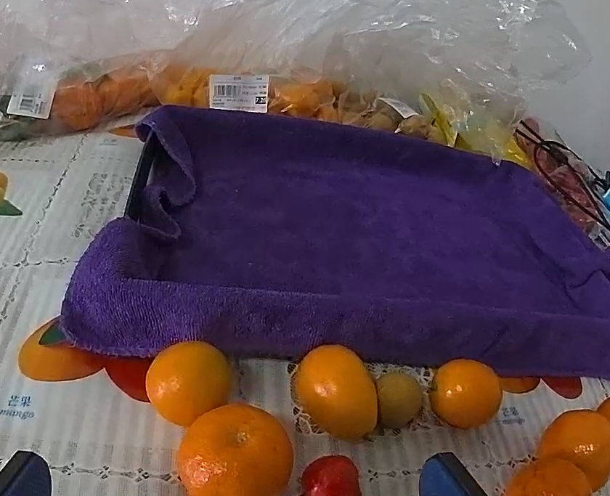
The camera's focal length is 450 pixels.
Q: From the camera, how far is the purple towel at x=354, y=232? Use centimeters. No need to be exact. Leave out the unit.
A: 30
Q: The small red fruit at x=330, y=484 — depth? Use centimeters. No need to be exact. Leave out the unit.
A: 14
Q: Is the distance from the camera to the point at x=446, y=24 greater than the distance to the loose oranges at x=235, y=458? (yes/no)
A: yes
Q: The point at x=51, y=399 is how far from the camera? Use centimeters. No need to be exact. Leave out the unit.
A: 16
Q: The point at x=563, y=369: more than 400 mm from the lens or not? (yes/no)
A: no
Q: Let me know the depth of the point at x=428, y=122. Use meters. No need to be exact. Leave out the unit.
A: 0.43
